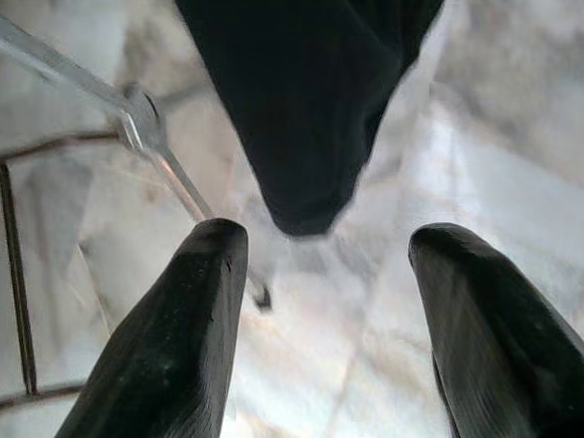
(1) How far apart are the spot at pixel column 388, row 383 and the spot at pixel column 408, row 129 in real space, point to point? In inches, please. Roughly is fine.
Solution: 17 in.
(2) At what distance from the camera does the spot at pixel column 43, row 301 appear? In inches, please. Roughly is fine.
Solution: 34 in.
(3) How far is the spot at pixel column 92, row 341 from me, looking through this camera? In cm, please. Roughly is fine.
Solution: 82 cm.
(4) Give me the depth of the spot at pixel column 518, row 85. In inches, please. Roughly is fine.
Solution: 26 in.
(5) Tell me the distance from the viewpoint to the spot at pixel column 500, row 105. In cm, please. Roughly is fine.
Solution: 66 cm.
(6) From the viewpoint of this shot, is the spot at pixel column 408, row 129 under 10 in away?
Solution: Nope.
